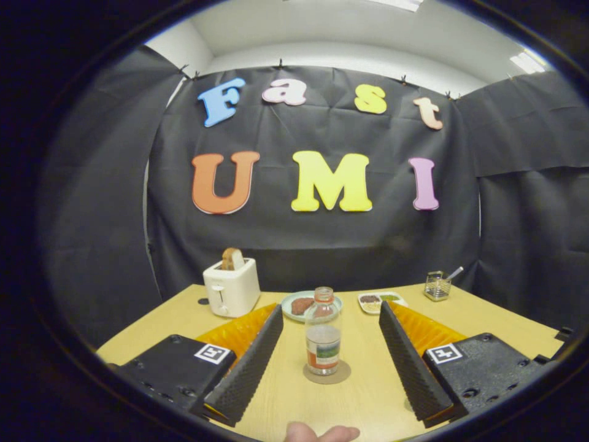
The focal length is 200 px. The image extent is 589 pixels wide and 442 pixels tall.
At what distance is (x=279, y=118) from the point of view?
86.0 cm

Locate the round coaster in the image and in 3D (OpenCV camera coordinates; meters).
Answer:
(329,379), at (0.045, 0.335, 0.253)

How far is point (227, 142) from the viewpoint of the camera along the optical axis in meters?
0.846

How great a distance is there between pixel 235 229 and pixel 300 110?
2.361ft

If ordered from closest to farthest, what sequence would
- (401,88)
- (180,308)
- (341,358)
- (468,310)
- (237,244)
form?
(341,358) < (468,310) < (180,308) < (237,244) < (401,88)

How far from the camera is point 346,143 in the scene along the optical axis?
2.828ft

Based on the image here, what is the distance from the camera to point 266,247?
0.796 m

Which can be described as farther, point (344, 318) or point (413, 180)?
point (413, 180)

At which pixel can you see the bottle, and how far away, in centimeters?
(323, 331), 25.2 centimeters

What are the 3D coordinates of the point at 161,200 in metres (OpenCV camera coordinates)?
(-0.638, -0.115, 0.792)

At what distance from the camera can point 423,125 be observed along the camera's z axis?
34.07 inches

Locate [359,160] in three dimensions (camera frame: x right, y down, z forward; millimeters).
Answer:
(287, -321, 846)

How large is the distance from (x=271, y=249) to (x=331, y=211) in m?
0.301

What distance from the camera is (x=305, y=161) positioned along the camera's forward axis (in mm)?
841

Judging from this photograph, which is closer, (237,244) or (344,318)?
(344,318)

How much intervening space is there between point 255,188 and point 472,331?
949 millimetres

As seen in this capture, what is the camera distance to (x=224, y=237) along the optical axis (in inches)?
31.63

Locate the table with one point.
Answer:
(509, 322)

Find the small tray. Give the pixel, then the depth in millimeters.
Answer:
[372, 304], 560 millimeters

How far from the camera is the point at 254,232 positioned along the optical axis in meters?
0.803

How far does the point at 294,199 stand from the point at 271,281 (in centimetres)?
39.8

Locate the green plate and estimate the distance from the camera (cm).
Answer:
[288,313], 52.1 cm
